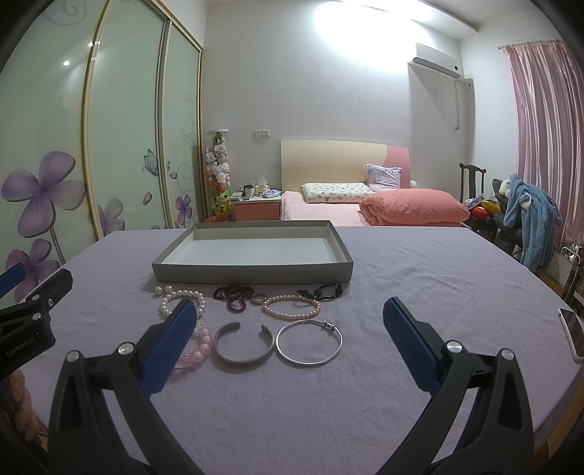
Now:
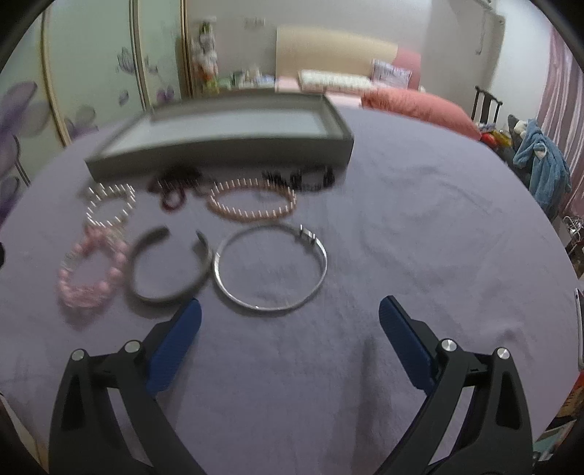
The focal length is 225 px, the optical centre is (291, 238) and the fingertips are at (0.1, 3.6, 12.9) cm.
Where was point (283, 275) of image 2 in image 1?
[317, 347]
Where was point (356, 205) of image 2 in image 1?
[357, 305]
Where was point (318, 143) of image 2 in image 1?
[329, 266]
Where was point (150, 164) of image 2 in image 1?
[207, 277]
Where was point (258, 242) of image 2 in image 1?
[299, 331]
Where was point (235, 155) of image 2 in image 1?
[276, 278]
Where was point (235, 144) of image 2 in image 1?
[272, 271]
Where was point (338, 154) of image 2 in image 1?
[344, 273]
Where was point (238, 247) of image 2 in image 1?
[287, 334]
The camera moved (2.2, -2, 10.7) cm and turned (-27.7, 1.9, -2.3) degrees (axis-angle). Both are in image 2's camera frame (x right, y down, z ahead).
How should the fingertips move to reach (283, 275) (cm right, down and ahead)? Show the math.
In image 1: (317, 347)
Lens distortion: too large to triangulate
Estimated depth ≈ 13.5 cm
Right of the camera = (x - centre x) × depth / focal length = (283 - 291) × 13.5 / 225 = -0.5 cm
Down from the camera = (y - centre y) × depth / focal length = (275 - 238) × 13.5 / 225 = 2.2 cm
Offset = (right, down, depth) - fingertips = (-0.5, 2.2, 13.5) - (0.1, 3.6, 12.9) = (-0.6, -1.4, 0.6) cm
Between the fingers? maybe
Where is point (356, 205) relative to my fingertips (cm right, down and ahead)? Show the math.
In image 1: (357, 305)
Lens distortion: small
With the camera's turn undone = (357, 305) rotated by (27.7, -1.9, 2.3) degrees = (347, 196)
Shift in x = 347 - 356 = -9 px, too small to triangulate
Estimated depth ≈ 18.0 cm
Right of the camera ≈ 5.4 cm
Down from the camera ≈ -2.7 cm
Offset = (right, down, depth) - fingertips = (5.4, -2.7, 18.0) - (0.1, 3.6, 12.9) = (5.3, -6.3, 5.1) cm
Between the fingers? no
